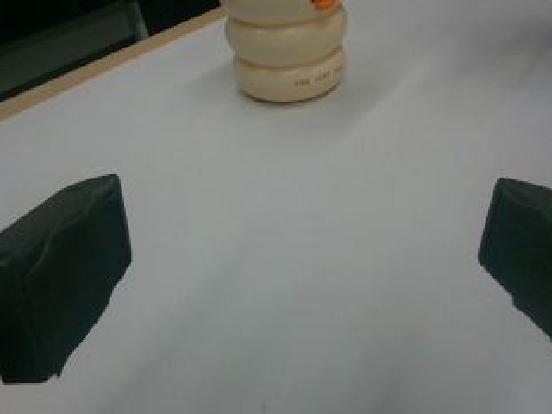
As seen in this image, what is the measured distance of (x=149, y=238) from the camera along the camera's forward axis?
0.739ft

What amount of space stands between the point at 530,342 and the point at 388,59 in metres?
0.299

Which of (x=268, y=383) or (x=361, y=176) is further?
(x=361, y=176)

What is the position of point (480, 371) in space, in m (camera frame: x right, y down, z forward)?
(0.083, 0.067, 0.151)

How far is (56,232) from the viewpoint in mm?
66

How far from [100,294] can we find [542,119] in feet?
1.042

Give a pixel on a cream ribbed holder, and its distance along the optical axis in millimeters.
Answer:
(285, 50), 288 millimeters

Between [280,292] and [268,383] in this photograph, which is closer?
[268,383]

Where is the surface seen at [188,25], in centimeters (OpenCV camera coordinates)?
(-13.1, -27.4, 56.1)

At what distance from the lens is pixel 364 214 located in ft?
0.730

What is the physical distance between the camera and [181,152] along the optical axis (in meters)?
0.289

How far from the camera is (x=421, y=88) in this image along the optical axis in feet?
1.065

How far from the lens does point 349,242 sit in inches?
8.20

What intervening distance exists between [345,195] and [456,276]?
80 millimetres

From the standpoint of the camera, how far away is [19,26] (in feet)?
4.905

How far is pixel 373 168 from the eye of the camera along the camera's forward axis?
253 millimetres

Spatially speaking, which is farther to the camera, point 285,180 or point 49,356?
point 285,180

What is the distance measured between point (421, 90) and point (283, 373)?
0.268 meters
